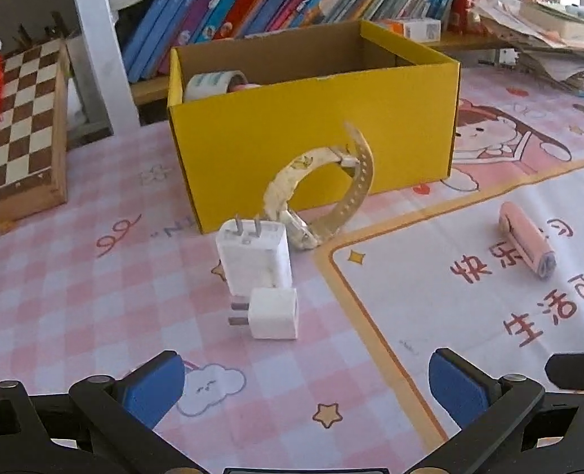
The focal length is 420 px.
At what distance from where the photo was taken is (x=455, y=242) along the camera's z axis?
31.6 cm

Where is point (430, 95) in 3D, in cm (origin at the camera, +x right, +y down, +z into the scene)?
(11.4, -11.8, 32.2)

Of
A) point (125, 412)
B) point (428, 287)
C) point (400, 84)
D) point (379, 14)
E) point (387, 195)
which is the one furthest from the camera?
point (379, 14)

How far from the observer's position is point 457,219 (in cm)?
33.7

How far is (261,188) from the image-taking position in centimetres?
33.9

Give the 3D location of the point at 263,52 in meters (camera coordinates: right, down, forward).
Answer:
(-0.035, -0.220, 0.466)

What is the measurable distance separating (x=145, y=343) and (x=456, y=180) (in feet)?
1.014

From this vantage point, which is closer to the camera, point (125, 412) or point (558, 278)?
point (125, 412)

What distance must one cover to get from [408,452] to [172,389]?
143mm

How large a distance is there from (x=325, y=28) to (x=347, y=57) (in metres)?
0.048

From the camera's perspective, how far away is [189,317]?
0.929ft

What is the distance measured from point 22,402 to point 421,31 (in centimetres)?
74.1

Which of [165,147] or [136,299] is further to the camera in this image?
[165,147]

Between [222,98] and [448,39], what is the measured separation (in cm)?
57.7

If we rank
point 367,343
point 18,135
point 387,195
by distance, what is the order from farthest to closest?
point 18,135 > point 387,195 > point 367,343

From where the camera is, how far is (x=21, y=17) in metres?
0.608

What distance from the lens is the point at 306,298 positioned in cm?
28.7

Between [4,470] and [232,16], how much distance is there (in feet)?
2.163

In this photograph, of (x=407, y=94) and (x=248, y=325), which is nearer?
(x=248, y=325)

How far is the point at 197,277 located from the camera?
313mm

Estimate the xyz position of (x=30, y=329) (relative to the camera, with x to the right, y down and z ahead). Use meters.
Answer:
(-0.211, 0.072, 0.285)

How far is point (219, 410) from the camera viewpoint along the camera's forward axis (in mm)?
227

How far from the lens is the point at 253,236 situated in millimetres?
266
